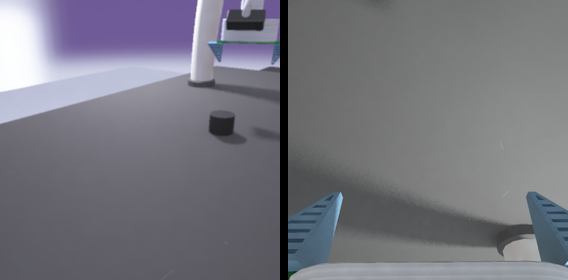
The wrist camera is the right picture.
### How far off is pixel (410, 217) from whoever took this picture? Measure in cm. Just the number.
36.1

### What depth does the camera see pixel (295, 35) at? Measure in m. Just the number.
0.192

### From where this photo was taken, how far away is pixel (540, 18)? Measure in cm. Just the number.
17.8

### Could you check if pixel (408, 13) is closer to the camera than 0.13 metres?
No.

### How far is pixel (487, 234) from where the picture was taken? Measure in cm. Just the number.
39.4

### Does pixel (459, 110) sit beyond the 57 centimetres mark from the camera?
No.

